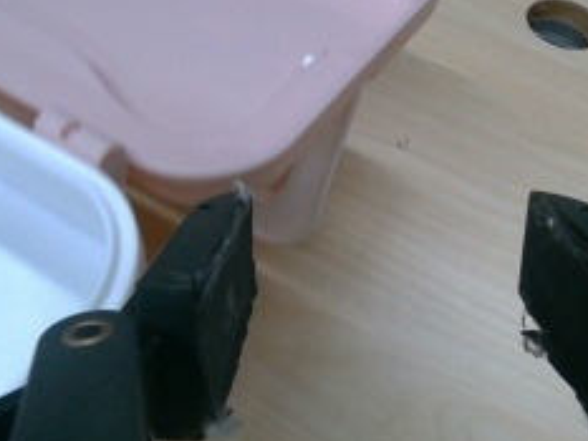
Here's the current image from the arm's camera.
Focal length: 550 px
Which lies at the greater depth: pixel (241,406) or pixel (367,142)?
pixel (367,142)
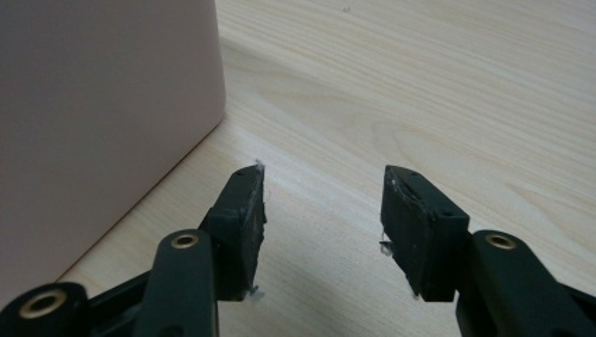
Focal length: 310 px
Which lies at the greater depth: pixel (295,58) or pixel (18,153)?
pixel (295,58)
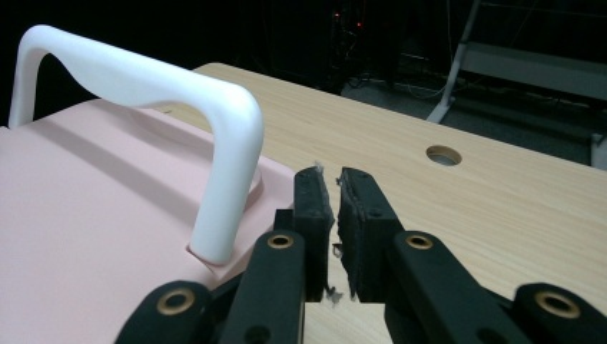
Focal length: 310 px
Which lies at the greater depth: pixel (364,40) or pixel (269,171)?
pixel (364,40)
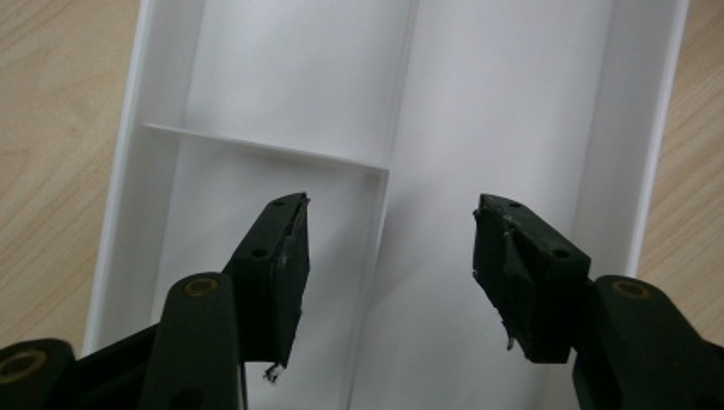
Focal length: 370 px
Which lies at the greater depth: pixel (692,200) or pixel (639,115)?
pixel (692,200)
